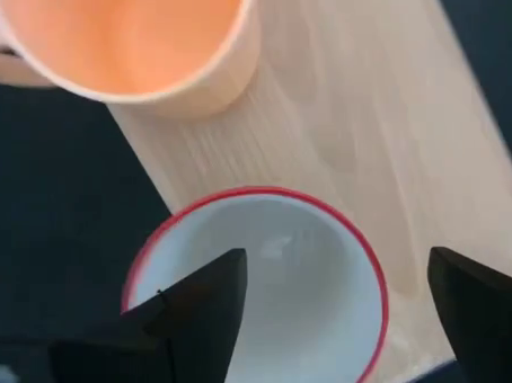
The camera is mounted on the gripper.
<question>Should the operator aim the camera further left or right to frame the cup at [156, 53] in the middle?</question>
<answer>Left</answer>
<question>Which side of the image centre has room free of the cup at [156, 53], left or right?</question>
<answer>Right</answer>
